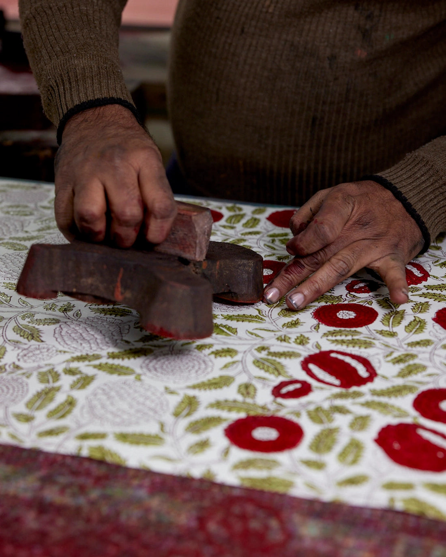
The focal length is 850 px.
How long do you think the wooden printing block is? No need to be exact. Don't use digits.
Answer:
twenty-four centimetres
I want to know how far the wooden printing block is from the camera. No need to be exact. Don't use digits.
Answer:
eighty-two centimetres
